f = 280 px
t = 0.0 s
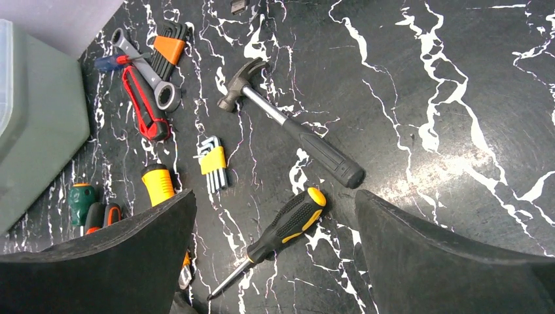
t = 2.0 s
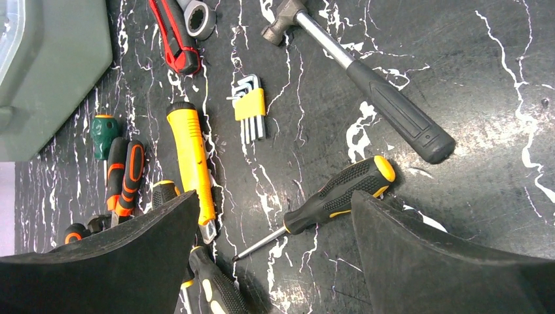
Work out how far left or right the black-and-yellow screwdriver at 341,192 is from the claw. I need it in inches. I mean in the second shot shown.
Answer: right by 1.6in
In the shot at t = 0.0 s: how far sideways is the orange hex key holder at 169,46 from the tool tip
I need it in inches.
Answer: left by 5.3in
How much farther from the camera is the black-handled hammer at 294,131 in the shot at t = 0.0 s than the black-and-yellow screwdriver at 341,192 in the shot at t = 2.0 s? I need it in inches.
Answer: 2.7in
